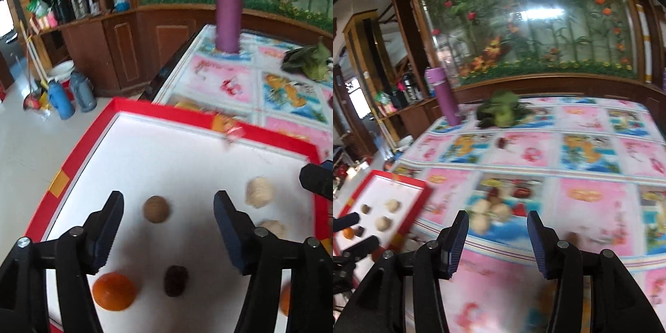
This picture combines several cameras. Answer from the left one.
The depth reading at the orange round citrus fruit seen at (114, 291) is 9.8 cm.
